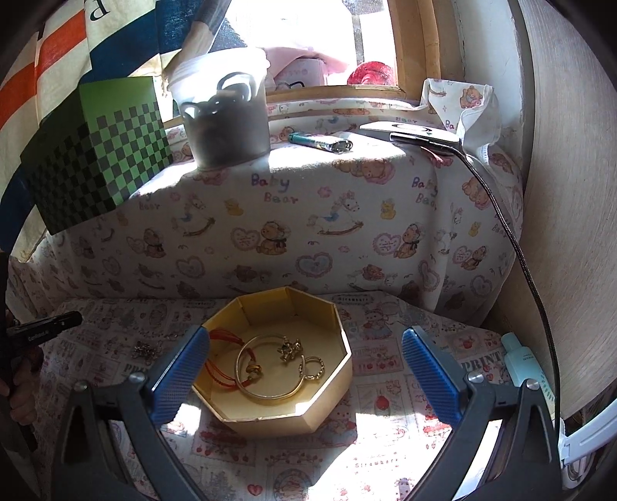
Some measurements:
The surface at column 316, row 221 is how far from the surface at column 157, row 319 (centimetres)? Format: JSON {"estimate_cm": 22.1}
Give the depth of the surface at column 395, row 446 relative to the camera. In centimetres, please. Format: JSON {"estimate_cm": 12.0}
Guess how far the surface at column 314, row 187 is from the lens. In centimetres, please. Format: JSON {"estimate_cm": 17.5}
